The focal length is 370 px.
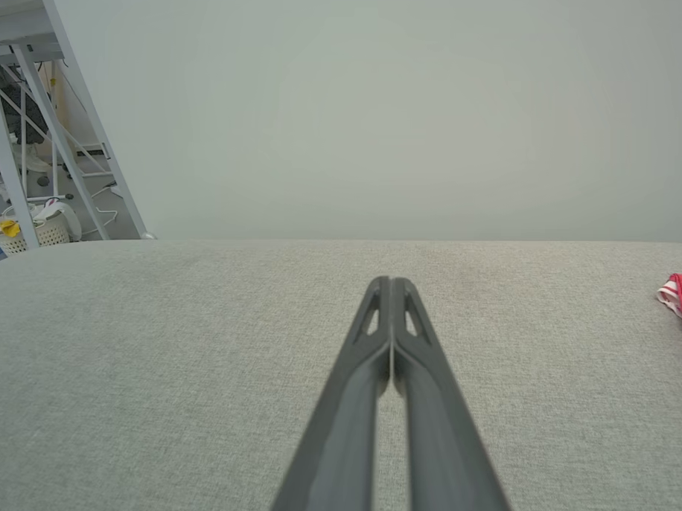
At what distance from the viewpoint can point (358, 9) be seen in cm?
46.4

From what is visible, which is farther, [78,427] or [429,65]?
[429,65]

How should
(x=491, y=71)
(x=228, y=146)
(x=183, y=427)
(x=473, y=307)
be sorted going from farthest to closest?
(x=228, y=146)
(x=491, y=71)
(x=473, y=307)
(x=183, y=427)

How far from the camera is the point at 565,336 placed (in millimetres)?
266

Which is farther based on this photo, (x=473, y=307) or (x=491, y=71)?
(x=491, y=71)

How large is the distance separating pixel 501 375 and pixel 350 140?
408 millimetres

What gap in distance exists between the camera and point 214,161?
614 mm

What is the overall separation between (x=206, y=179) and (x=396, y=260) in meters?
0.392

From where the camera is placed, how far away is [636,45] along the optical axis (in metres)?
0.411

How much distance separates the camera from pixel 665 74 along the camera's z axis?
16.42 inches

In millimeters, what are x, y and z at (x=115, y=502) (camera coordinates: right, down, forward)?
(-125, 138, 210)

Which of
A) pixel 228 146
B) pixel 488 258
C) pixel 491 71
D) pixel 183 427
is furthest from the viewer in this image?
pixel 228 146

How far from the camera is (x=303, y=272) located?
395 millimetres

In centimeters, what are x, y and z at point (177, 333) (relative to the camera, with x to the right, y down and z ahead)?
(-14.1, 6.8, 33.1)

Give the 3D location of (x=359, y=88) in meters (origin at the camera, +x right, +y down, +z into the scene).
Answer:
(0.027, -0.234, 0.511)

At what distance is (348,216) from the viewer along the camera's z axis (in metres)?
0.606

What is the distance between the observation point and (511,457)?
197 millimetres

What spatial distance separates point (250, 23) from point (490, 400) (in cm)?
54.1

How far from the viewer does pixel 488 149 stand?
0.506 metres

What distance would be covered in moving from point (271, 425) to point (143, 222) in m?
0.592

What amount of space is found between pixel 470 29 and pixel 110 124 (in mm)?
576

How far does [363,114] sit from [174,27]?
0.961 feet

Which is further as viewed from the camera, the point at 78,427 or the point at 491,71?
the point at 491,71
